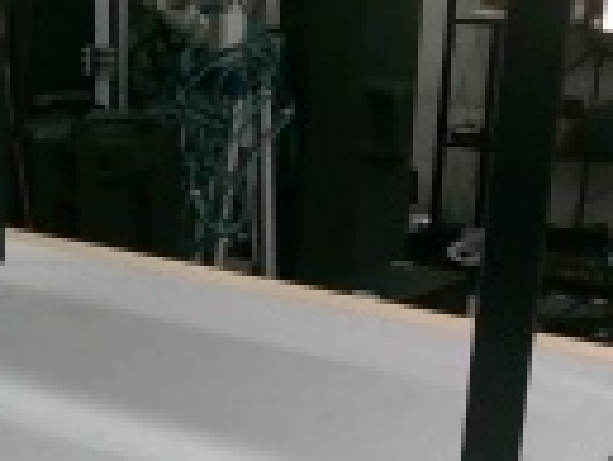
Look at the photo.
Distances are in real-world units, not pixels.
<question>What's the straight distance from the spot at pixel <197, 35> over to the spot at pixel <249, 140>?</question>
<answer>approximately 34.2 cm</answer>
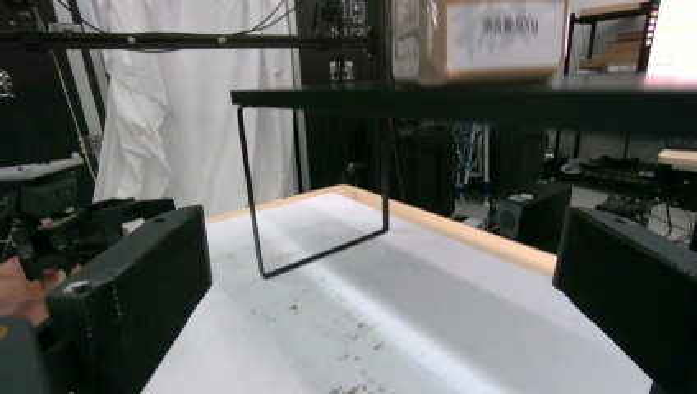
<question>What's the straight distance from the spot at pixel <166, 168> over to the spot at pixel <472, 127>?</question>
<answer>approximately 179.1 cm</answer>
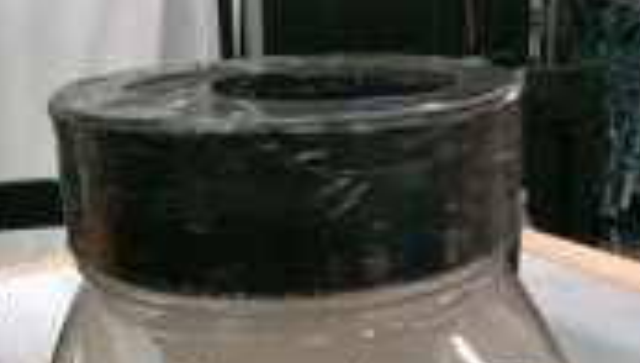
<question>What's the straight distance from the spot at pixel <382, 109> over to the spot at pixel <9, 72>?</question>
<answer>approximately 182.1 cm</answer>
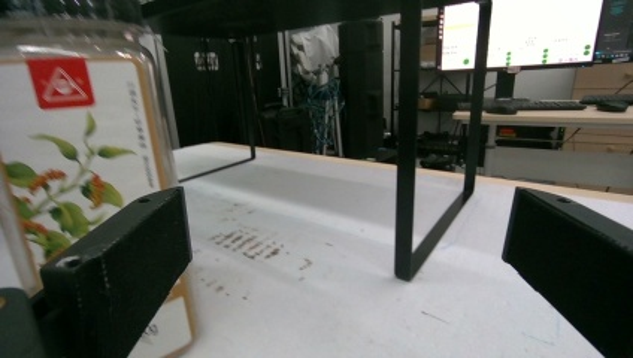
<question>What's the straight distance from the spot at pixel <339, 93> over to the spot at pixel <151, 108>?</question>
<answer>approximately 250.3 cm</answer>
